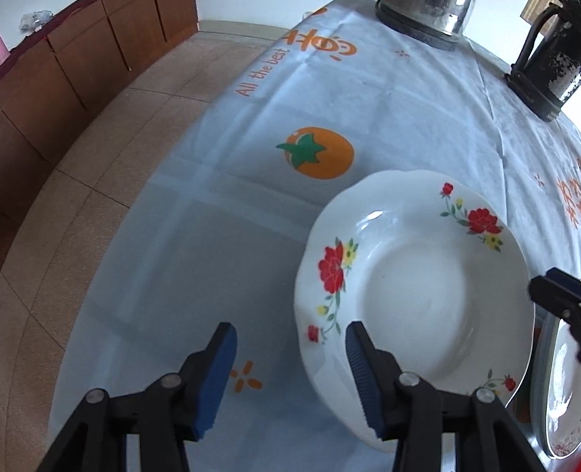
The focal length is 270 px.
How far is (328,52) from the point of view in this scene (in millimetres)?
264

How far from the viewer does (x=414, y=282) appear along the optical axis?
15.9 centimetres

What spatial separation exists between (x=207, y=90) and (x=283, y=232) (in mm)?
1543

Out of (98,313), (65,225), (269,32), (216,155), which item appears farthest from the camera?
(269,32)

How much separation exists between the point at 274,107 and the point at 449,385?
0.25m

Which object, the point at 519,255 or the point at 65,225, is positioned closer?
the point at 519,255

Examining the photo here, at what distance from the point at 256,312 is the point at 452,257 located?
0.459ft

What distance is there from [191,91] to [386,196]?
159.8 centimetres

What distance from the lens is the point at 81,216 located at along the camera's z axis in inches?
40.46

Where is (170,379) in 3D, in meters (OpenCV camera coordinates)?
(-0.039, 0.045, 0.070)

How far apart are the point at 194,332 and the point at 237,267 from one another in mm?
47

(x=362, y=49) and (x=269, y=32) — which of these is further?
(x=269, y=32)

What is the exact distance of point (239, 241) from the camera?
16.6cm

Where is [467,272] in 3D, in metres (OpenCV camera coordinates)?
(0.128, 0.023, 0.163)

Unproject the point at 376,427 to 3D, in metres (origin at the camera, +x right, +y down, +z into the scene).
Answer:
(0.026, 0.057, 0.063)

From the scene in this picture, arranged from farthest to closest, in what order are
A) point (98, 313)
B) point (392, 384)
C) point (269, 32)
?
point (269, 32), point (98, 313), point (392, 384)

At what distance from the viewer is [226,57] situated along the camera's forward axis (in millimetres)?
1517

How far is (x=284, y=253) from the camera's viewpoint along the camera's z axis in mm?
165

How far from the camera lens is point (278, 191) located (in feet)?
0.60

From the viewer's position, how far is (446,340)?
145 millimetres

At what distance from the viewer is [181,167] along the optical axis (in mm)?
185

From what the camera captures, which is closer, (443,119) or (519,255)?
(519,255)

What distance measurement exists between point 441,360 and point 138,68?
2130mm
